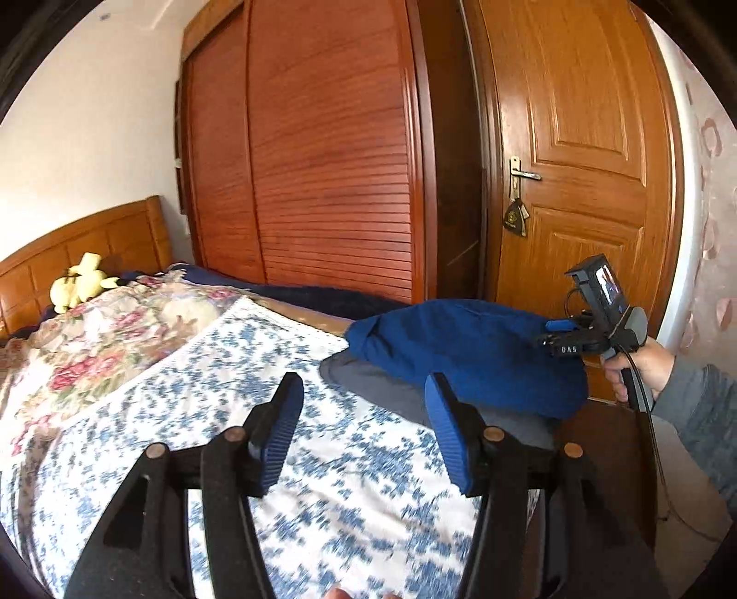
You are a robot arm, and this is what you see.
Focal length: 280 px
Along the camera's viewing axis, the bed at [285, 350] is 605 mm out.
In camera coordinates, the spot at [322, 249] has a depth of 865 mm.
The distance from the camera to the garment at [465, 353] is 350 mm.
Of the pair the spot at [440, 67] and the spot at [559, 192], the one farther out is the spot at [559, 192].
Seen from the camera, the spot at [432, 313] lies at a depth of 454 mm.
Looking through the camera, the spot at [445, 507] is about 264 mm away.
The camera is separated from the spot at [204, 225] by 1323 mm.
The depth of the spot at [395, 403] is 391 mm.
